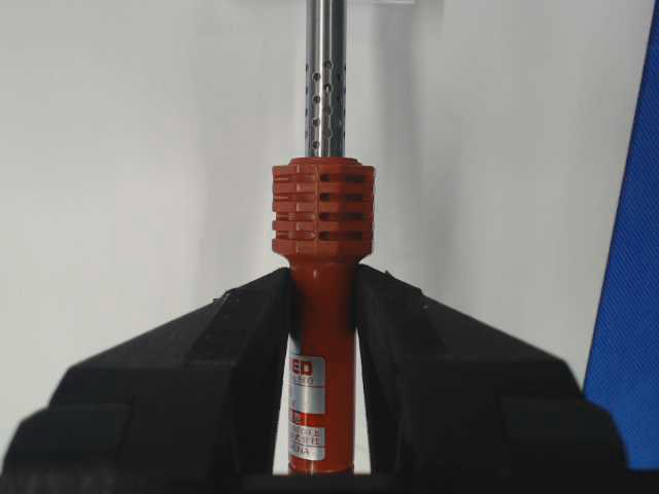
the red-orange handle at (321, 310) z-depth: 15.4 cm
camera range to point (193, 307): 21.7 cm
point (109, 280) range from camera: 21.0 cm
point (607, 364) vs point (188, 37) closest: point (188, 37)
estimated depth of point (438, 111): 20.6 cm
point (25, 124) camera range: 19.3 cm
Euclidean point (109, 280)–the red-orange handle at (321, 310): 8.8 cm
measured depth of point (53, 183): 19.9 cm
